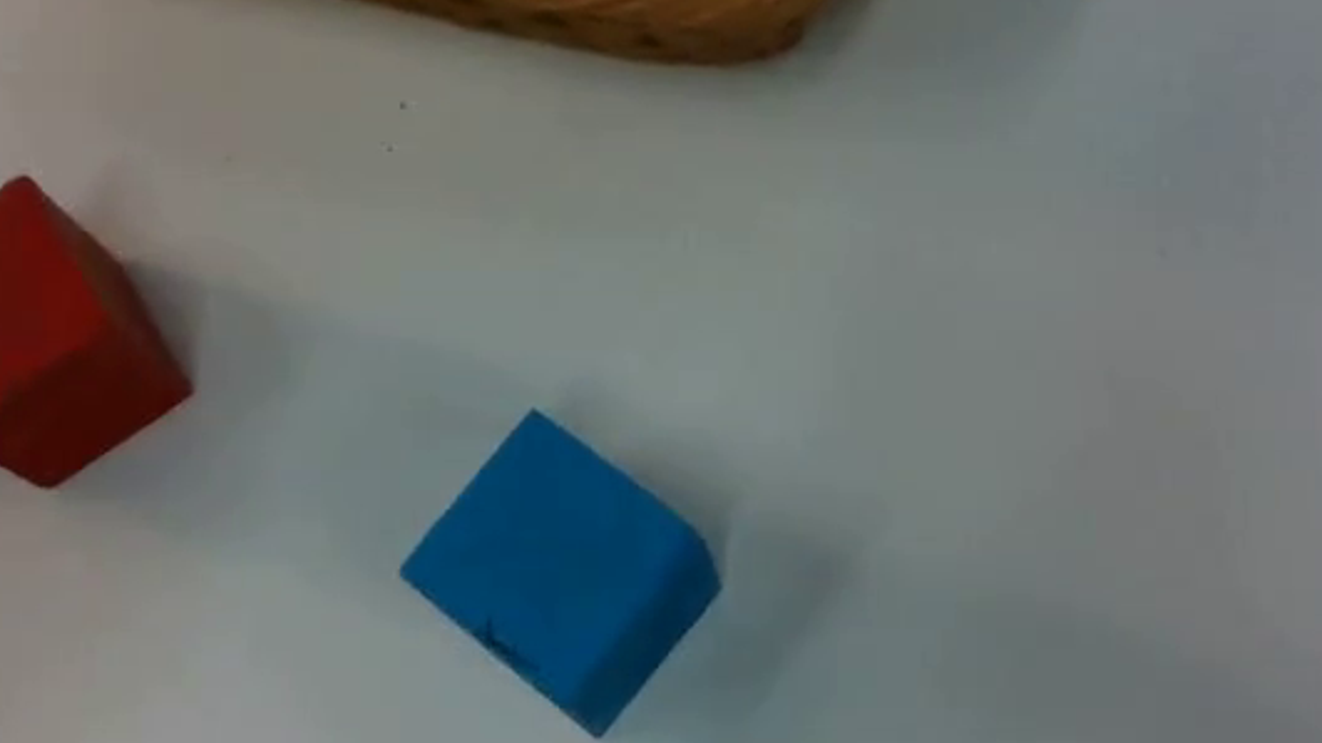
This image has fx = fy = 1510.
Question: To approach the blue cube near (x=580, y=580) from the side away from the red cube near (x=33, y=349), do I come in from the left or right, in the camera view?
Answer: right

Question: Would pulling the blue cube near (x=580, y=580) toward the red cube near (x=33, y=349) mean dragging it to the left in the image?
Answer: yes

